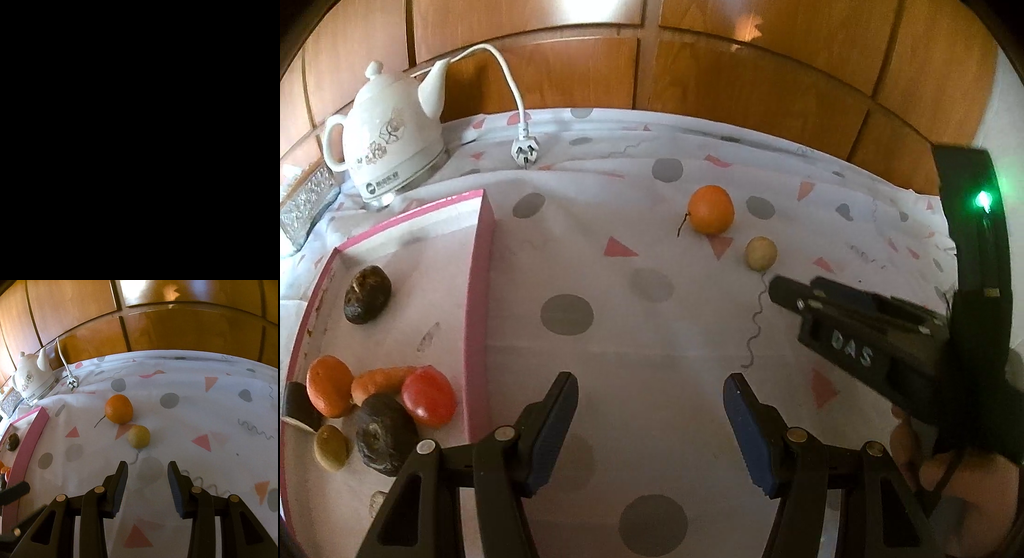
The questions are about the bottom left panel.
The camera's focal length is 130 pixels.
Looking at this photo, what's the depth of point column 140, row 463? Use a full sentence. Looking through the camera, point column 140, row 463 is about 13.8 cm away.
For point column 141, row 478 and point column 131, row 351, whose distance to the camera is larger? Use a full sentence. When point column 141, row 478 and point column 131, row 351 are compared by camera distance, the farther is point column 131, row 351.
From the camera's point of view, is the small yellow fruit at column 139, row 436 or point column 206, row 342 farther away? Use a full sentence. When point column 206, row 342 and the small yellow fruit at column 139, row 436 are compared by camera distance, the farther is point column 206, row 342.
